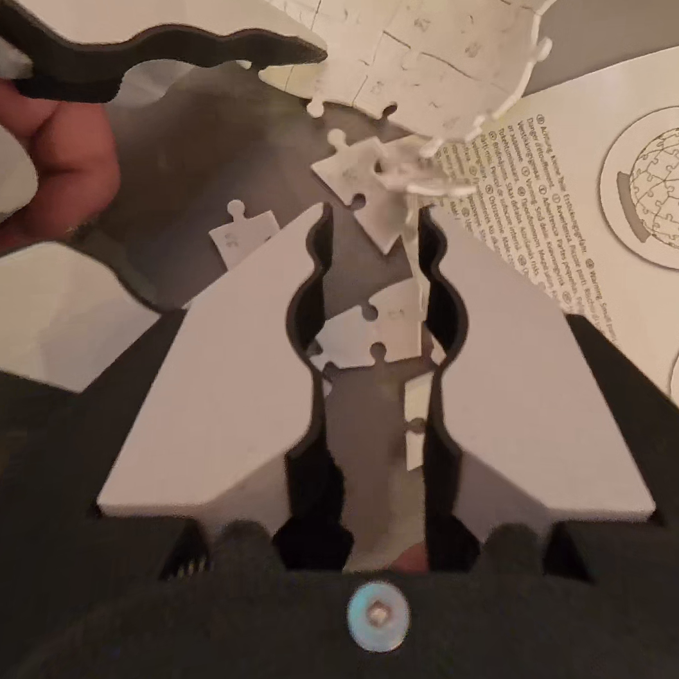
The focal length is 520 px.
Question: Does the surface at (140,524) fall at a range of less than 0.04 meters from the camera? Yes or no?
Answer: no

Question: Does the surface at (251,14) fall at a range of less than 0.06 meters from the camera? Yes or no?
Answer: no

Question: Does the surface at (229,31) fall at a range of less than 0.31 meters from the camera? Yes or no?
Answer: yes

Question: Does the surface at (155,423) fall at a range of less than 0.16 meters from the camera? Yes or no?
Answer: yes

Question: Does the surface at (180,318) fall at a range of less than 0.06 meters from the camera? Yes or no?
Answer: no

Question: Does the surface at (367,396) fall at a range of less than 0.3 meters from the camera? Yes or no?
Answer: yes

